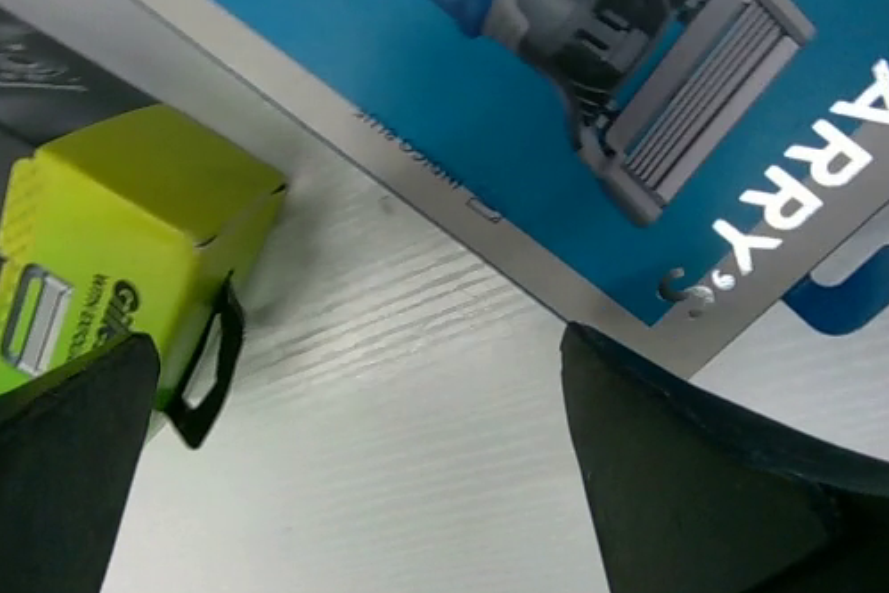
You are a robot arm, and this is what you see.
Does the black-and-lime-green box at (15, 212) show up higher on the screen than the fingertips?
Yep.
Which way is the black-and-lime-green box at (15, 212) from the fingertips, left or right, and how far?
Left by 8.3 cm.
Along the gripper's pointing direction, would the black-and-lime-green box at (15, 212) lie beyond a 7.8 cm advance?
Nope.
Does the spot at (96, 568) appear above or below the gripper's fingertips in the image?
Below.
